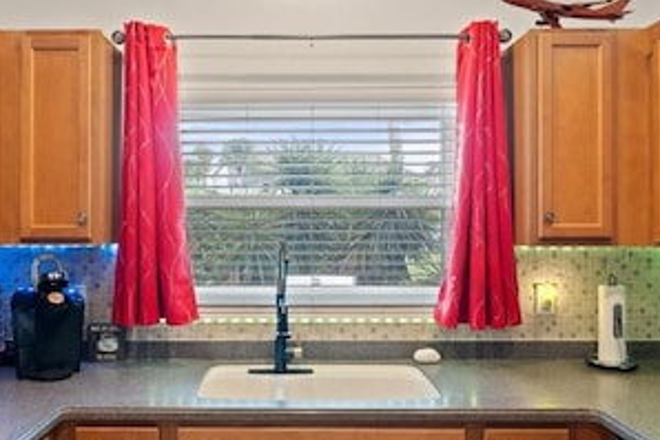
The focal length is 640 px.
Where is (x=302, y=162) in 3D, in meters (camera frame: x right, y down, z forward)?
(-0.12, -0.24, 2.60)

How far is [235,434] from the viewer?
1891mm

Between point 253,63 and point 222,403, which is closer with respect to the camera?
point 222,403

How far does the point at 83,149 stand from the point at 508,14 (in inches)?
66.3

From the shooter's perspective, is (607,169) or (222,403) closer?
(222,403)

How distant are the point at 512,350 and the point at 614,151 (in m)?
0.83

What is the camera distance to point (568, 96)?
89.2 inches

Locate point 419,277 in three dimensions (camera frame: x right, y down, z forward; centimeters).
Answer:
(35, 23, 265)

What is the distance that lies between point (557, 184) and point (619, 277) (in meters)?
0.57

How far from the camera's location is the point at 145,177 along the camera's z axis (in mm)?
2270

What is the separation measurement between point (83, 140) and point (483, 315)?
1540mm

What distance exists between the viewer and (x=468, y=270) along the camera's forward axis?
7.77 feet

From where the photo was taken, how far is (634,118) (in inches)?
89.0

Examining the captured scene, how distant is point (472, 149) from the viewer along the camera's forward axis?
7.69ft

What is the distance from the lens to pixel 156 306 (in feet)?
7.49

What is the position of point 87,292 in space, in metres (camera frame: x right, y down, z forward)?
(-0.94, 0.28, 2.44)

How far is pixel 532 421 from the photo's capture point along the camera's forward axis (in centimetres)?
193

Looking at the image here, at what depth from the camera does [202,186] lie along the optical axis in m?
2.58

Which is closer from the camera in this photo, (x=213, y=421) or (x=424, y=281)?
(x=213, y=421)

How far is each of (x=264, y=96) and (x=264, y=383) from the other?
1.10 meters

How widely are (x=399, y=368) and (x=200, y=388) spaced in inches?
29.9
